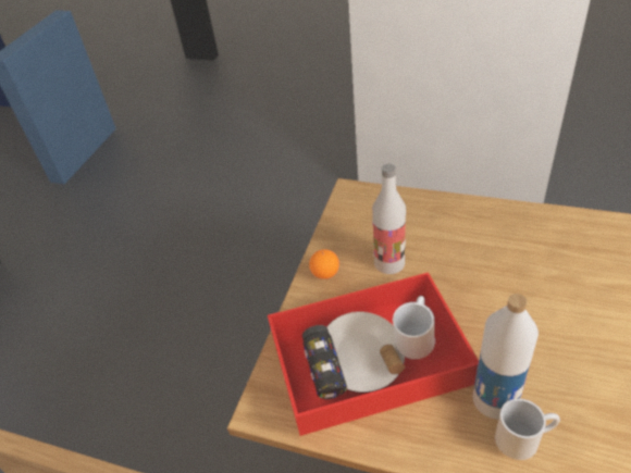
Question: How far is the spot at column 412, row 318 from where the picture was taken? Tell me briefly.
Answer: Approximately 1.25 m.

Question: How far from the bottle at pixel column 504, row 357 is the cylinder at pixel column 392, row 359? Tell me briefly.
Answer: 0.25 m

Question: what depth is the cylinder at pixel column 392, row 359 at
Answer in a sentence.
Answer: It's about 1.21 m away.

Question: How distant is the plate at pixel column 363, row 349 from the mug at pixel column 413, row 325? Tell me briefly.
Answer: Approximately 0.12 m.

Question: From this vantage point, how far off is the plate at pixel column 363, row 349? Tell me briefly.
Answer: Roughly 1.27 m.

